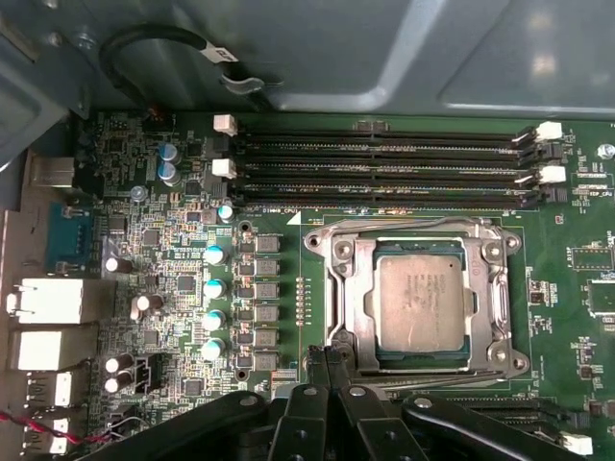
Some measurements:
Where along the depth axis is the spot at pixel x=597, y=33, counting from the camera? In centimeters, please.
13.1
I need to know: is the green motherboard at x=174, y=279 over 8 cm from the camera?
Yes.
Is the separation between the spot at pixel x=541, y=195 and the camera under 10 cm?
No.
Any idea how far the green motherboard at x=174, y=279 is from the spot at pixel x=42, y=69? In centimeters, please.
9.4
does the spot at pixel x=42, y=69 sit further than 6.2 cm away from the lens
Yes.
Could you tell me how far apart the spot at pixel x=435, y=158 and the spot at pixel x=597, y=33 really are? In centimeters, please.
7.3
